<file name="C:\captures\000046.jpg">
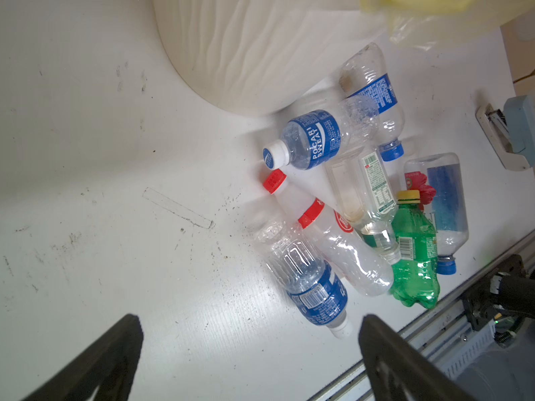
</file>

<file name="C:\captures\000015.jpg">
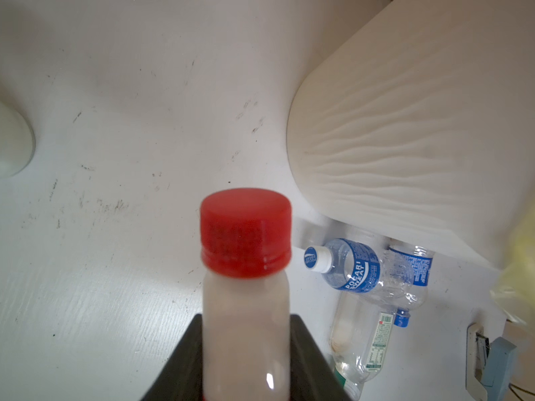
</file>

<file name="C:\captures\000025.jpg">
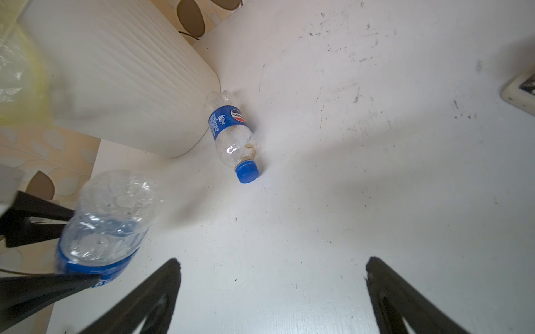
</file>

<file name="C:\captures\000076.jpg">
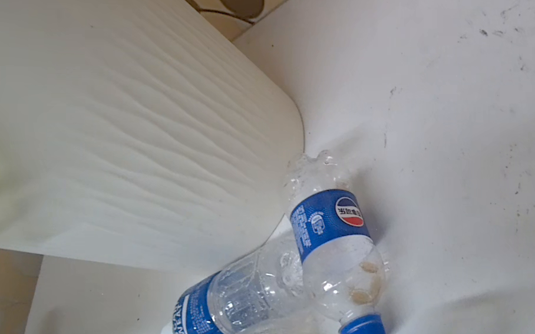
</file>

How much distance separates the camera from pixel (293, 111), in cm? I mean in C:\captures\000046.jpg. 32.4 cm
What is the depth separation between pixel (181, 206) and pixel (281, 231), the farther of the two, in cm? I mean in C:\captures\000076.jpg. 5.3 cm
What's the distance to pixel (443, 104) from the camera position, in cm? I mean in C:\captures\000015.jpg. 13.3 cm
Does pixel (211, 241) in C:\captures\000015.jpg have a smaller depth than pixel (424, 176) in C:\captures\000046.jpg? Yep
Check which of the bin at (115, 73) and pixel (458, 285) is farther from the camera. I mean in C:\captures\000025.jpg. The bin at (115, 73)
